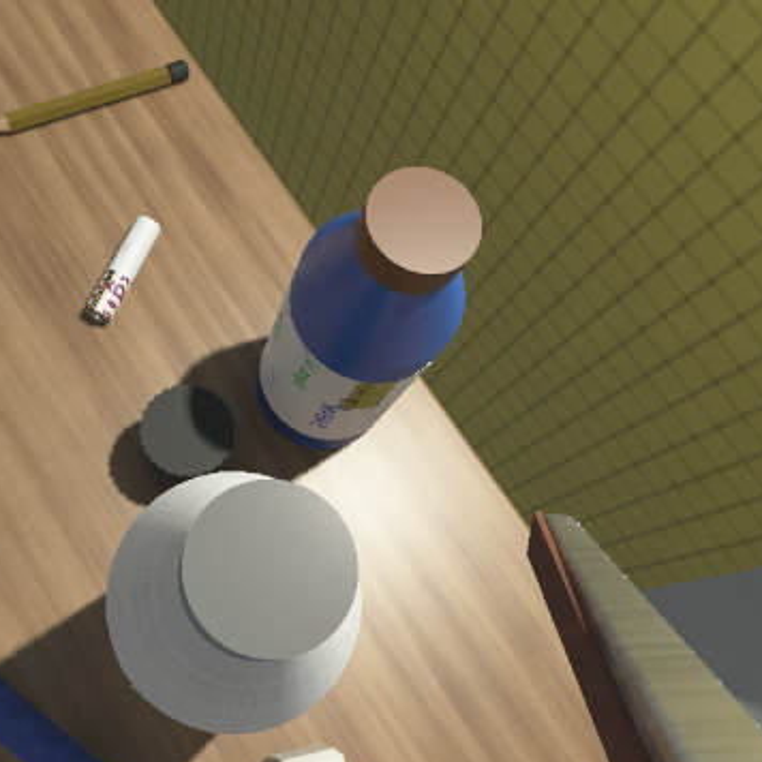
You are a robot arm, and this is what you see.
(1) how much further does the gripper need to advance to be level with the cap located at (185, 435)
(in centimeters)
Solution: I'd say 18.2 cm.
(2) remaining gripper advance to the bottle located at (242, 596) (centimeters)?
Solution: Approx. 3.3 cm.
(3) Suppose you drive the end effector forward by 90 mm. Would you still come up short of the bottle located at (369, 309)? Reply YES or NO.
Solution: YES.
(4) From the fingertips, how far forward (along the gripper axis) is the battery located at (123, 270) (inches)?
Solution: Roughly 9.6 in ahead of the tips.
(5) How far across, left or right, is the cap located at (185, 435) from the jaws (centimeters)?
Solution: It's 2.3 cm to the left.
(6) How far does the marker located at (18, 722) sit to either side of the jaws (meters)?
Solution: Approximately 0.075 m to the left.
